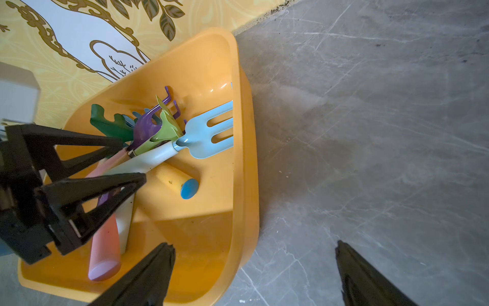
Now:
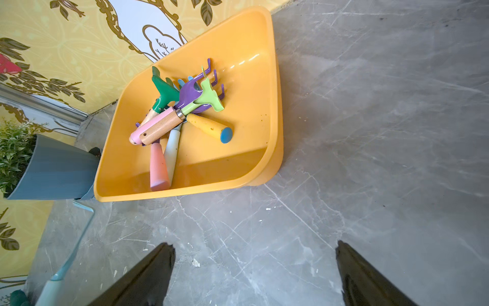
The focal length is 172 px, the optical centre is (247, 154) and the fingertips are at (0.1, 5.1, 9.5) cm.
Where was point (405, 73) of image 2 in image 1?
[414, 123]
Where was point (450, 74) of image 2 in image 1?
[475, 131]
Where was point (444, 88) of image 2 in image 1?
[469, 151]
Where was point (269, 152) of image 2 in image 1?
[233, 259]
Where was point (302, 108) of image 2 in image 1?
[283, 159]
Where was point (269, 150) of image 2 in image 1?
[233, 255]
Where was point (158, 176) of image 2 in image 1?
[101, 256]
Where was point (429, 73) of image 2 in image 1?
[446, 127]
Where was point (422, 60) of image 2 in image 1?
[436, 106]
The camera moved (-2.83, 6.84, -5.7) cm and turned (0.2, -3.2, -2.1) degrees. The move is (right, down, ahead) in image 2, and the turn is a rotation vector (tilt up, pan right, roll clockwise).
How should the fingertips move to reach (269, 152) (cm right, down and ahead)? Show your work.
Same point in image 1: (233, 259)
Lens distortion: small
Corrected for the turn = (233, 259) rotated by (-0.2, 3.2, 2.1) degrees = (239, 259)
Disparity in y = 259 − 152 = 107 px
Pixels from centre = 259 − 154 = 105 px
Depth = (focal length × move down − pixels from centre × move ahead) ÷ disparity = (172 × 6.84 − 105 × (-5.7)) ÷ 107 = (1176.48 − (-598.5)) ÷ 107 = 1774.98 ÷ 107 = 16.6 cm
Right of the camera = (x − centre x) × depth ÷ focal length = (269 − 247) × 16.6 ÷ 172 = 2.1 cm
Down from the camera = (y − centre y) × depth ÷ focal length = (152 − 154) × 16.6 ÷ 172 = -0.2 cm
Offset = (right, down, depth) − fingertips = (2.1, -0.2, 16.6) − (0.1, 5.1, 9.5) = (2.0, -5.3, 7.1) cm
Is that point where the fingertips would close? no
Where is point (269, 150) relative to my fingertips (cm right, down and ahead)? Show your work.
Same point in image 1: (233, 255)
Lens distortion: small
Corrected for the turn = (233, 255) rotated by (-0.2, 3.2, 2.1) degrees = (239, 255)
Disparity in y = 255 − 150 = 105 px
Pixels from centre = 255 − 154 = 101 px
Depth = (focal length × move down − pixels from centre × move ahead) ÷ disparity = (172 × 6.84 − 101 × (-5.7)) ÷ 105 = (1176.48 − (-575.7)) ÷ 105 = 1752.18 ÷ 105 = 16.7 cm
Right of the camera = (x − centre x) × depth ÷ focal length = (269 − 247) × 16.7 ÷ 172 = 2.1 cm
Down from the camera = (y − centre y) × depth ÷ focal length = (150 − 154) × 16.7 ÷ 172 = -0.4 cm
Offset = (right, down, depth) − fingertips = (2.1, -0.4, 16.7) − (0.1, 5.1, 9.5) = (2.0, -5.5, 7.2) cm
Is that point where the fingertips would close? no
